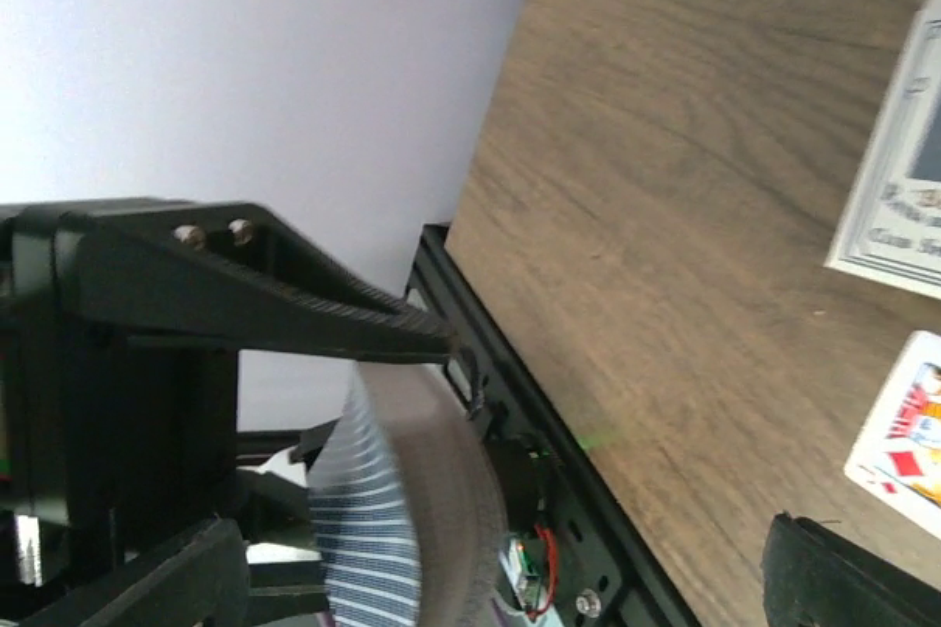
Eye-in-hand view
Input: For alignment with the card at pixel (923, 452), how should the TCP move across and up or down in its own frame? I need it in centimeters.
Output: Right: 14.6 cm, down: 5.3 cm.
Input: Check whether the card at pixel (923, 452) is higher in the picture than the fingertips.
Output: Yes.
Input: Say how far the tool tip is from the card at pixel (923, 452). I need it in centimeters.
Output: Approximately 18.5 cm.
